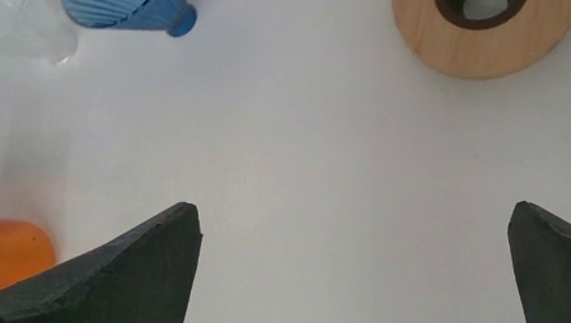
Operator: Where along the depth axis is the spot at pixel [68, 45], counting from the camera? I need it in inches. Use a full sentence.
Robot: The spot at pixel [68, 45] has a depth from the camera of 19.9 in.
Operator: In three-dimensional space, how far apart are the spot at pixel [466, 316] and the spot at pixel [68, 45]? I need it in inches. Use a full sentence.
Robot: The estimated distance from the spot at pixel [68, 45] to the spot at pixel [466, 316] is 15.8 in.
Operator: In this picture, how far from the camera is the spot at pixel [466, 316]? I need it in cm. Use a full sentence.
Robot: Measured from the camera, the spot at pixel [466, 316] is 31.2 cm away.
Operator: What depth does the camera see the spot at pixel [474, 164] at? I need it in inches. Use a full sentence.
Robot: From the viewpoint of this photo, the spot at pixel [474, 164] is 13.1 in away.
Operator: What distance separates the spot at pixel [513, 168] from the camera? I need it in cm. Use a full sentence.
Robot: Measured from the camera, the spot at pixel [513, 168] is 32.1 cm away.
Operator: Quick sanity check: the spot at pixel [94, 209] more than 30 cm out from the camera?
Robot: Yes.
